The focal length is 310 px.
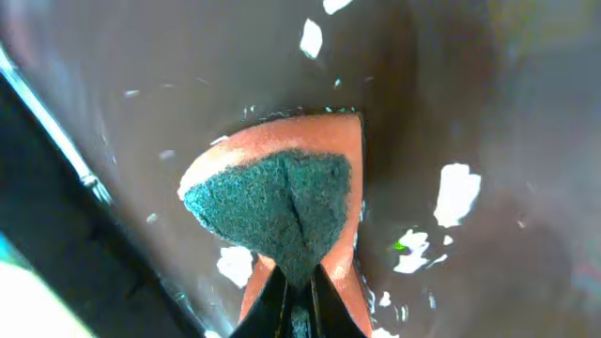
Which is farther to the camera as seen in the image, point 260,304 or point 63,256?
point 63,256

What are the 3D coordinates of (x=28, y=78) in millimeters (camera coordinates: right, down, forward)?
(-98, -33, 110)

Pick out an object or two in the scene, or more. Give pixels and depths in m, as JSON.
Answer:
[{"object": "orange sponge", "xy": [283, 201], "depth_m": 0.084}]

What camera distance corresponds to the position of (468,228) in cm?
10.2

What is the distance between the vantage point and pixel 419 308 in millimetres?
120

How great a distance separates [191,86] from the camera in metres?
0.101

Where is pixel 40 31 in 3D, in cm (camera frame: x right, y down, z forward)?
(-8.8, -4.6, 10.3)

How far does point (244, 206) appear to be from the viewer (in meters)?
0.086

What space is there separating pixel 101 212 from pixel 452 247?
13.6cm

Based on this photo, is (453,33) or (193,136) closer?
(453,33)

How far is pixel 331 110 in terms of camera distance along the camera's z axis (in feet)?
0.310

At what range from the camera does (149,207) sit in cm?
12.4

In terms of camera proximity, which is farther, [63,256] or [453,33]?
[63,256]

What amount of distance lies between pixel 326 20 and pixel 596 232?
10.6cm

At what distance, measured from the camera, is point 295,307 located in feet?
0.262

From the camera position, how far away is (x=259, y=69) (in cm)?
9.4

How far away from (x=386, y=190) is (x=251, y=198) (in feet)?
0.150

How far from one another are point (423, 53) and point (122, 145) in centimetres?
10.8
